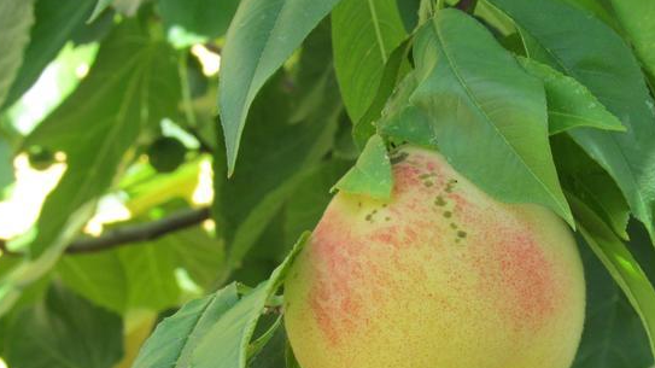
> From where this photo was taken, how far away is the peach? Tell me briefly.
Looks like 49 centimetres.
